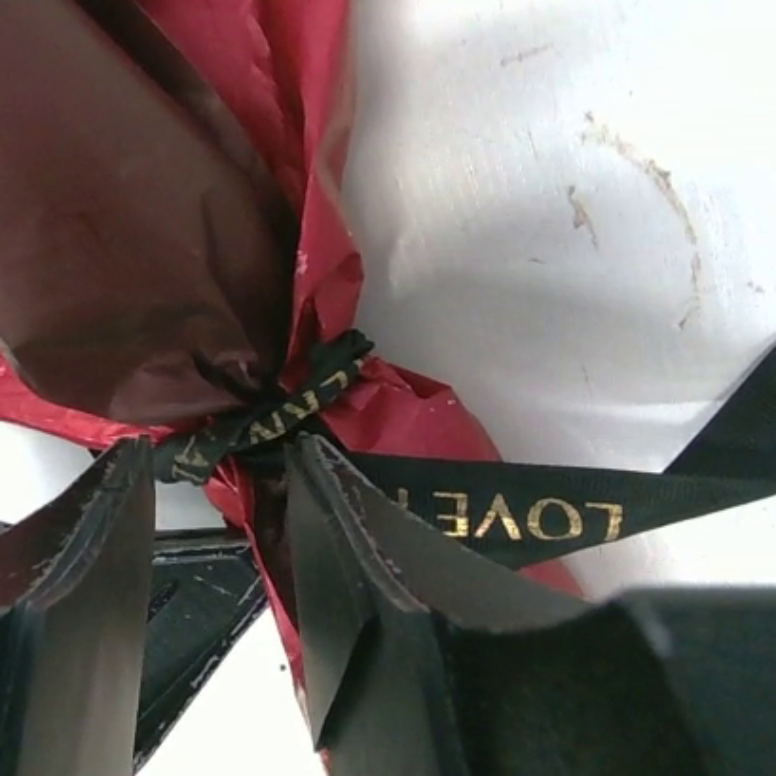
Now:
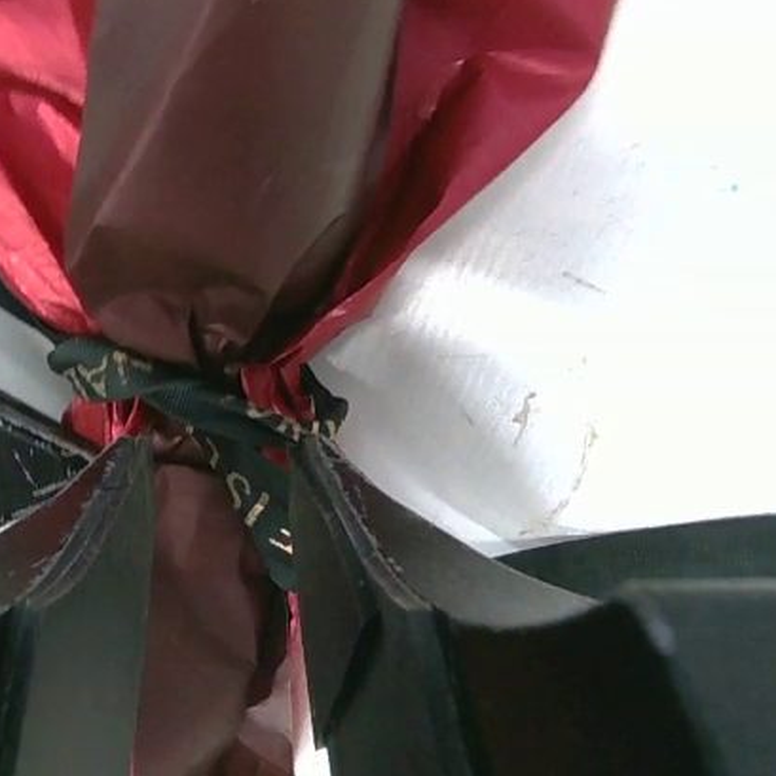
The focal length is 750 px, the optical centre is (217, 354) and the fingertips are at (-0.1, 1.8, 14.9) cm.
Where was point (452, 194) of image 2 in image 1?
[310, 93]
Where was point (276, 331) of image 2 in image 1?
[276, 324]
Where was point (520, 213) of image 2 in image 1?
[422, 49]
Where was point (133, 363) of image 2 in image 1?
[203, 430]
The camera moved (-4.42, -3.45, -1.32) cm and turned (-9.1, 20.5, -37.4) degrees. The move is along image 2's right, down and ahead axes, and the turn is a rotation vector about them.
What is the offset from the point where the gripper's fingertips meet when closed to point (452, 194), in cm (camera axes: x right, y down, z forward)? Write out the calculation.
In image 1: (310, 93)
Lens distortion: small
Without the rotation = (310, 93) rotated by (9.1, -20.5, 37.4) degrees = (242, -3)
Shift in x = 242 - 452 = -210 px
Pixels from centre = 242 - 217 = 25 px
Depth = (focal length * move right - pixels from centre * move ahead) / shift = (750 * (-4.42) - 25 * (-1.32)) / (-210) = (-3315 - (-33)) / (-210) = -3282 / (-210) = 15.6 cm
Right of the camera = (x - centre x) * depth / focal length = (452 - 217) * 15.6 / 750 = 4.9 cm
Down from the camera = (y - centre y) * depth / focal length = (194 - 354) * 15.6 / 750 = -3.3 cm
From the fingertips = (right, down, depth) - fingertips = (4.9, -3.3, 15.6) - (-0.1, 1.8, 14.9) = (5.0, -5.1, 0.7) cm
Between the fingers? no
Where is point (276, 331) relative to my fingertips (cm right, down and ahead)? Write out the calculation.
In image 1: (276, 324)
Lens distortion: small
Without the rotation = (276, 324) rotated by (9.1, -20.5, 37.4) degrees = (66, 164)
Shift in x = 66 - 276 = -210 px
Pixels from centre = 66 - 217 = -151 px
Depth = (focal length * move right - pixels from centre * move ahead) / shift = (750 * (-4.42) - (-151) * (-1.32)) / (-210) = (-3315 - 199.32) / (-210) = -3514.32 / (-210) = 16.7 cm
Right of the camera = (x - centre x) * depth / focal length = (276 - 217) * 16.7 / 750 = 1.3 cm
Down from the camera = (y - centre y) * depth / focal length = (331 - 354) * 16.7 / 750 = -0.5 cm
From the fingertips = (right, down, depth) - fingertips = (1.3, -0.5, 16.7) - (-0.1, 1.8, 14.9) = (1.4, -2.3, 1.8) cm
Between the fingers? no
